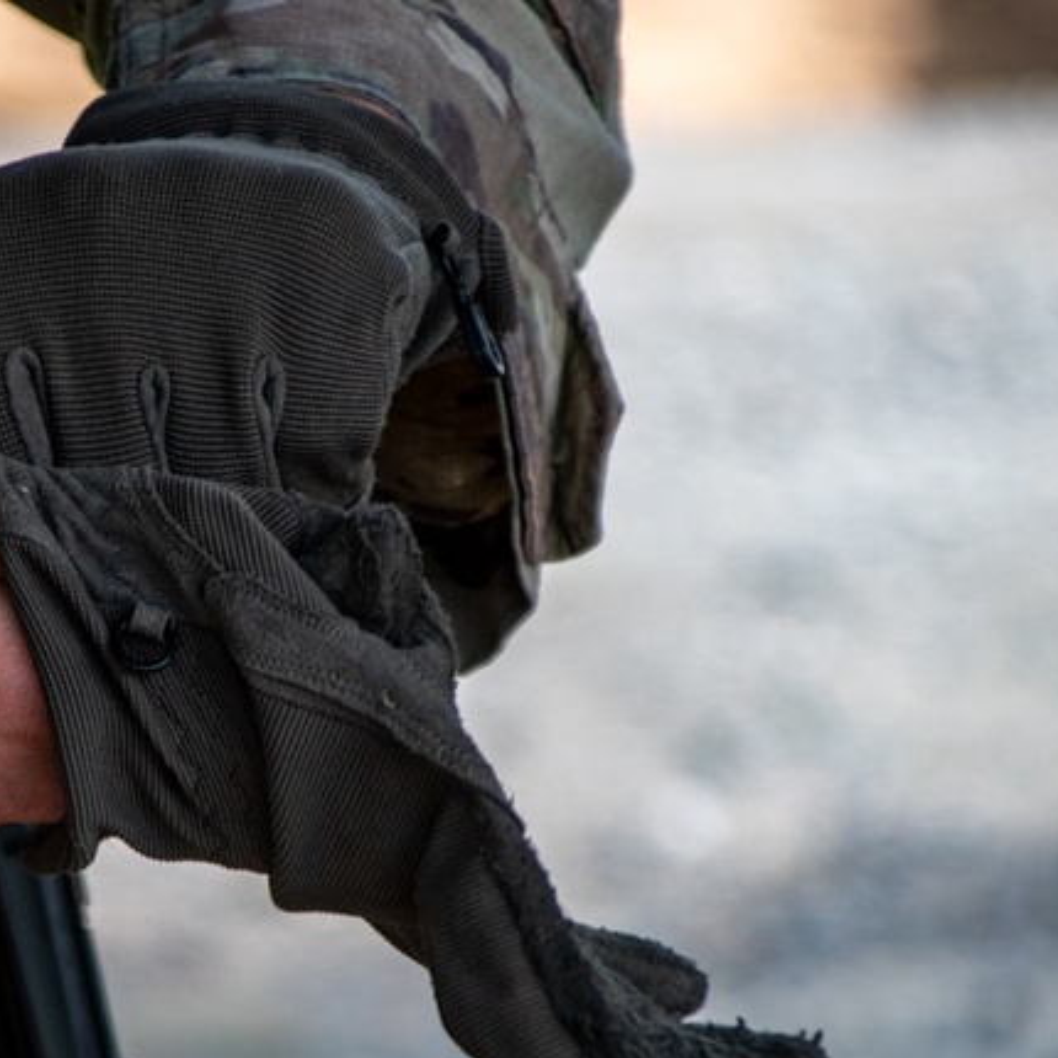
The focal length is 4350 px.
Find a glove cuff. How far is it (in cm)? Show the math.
Location: (321, 139)
Opposite edges: (109, 94), (508, 247)
Apparent size = sqrt((508 - 109)^2 + (247 - 94)^2) = 427 px
Physical size: about 8.3 cm
Distance from the camera = focal length * physical size / apparent size = 4350 * 8.3 / 427 = 84.6 cm
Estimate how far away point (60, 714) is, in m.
0.762
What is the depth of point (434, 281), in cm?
83.9
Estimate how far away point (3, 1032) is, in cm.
97.8
